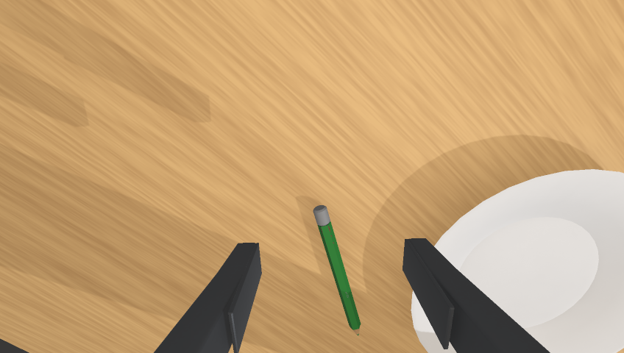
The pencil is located 7.7 centimetres from the end effector's fingertips.
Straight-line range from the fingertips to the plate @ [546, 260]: 17.8 centimetres.
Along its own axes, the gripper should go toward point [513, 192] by 10.9 centimetres to the right and 1.2 centimetres up.
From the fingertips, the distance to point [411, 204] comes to 8.9 centimetres.
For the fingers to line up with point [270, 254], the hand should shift 3.9 centimetres to the left.
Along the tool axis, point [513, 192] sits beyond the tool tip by 4.7 centimetres.
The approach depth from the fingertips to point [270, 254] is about 6.8 centimetres.
